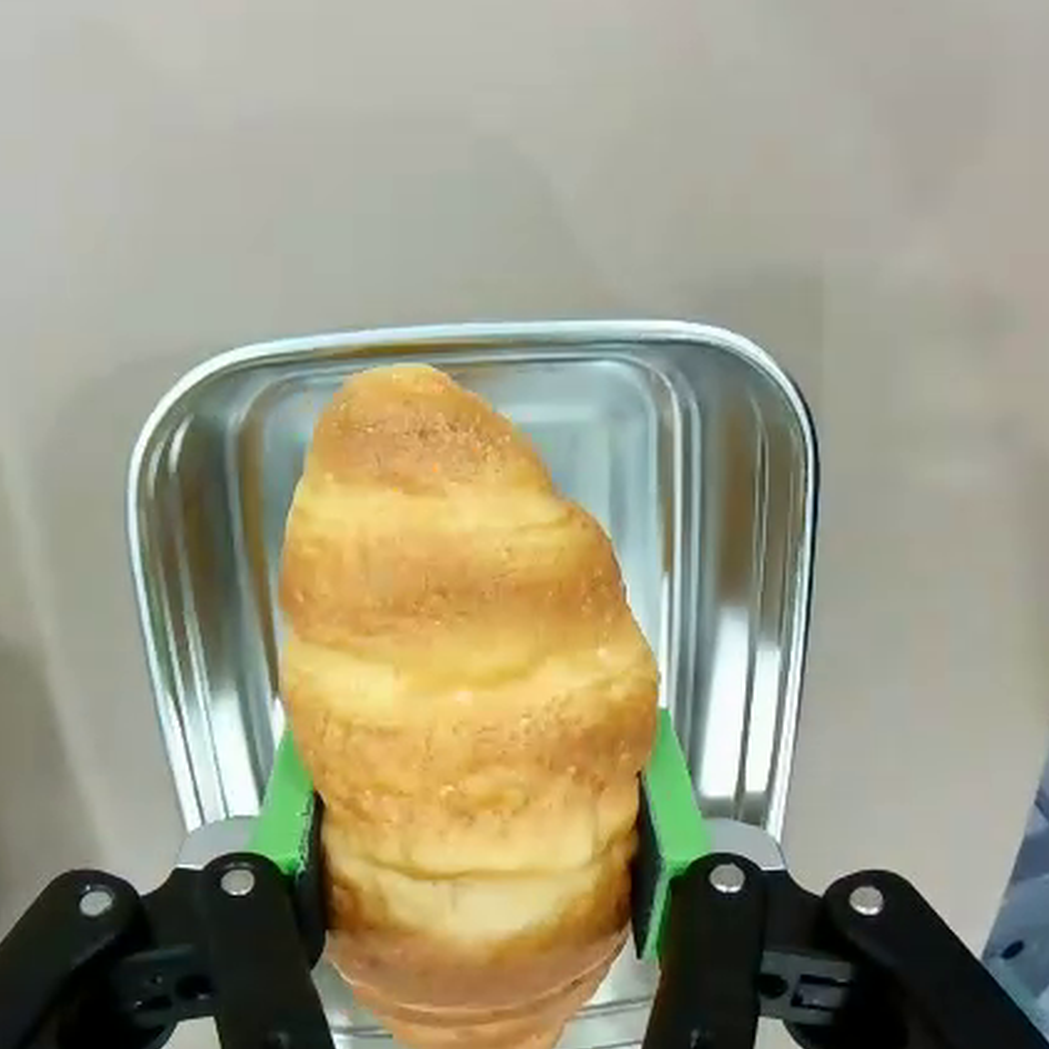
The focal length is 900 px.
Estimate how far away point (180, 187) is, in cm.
19.0
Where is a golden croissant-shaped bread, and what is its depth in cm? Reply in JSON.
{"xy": [461, 645], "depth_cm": 10.9}
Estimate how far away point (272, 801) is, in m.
0.12
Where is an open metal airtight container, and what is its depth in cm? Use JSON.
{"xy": [771, 617], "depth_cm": 18.1}
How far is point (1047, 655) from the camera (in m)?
0.24
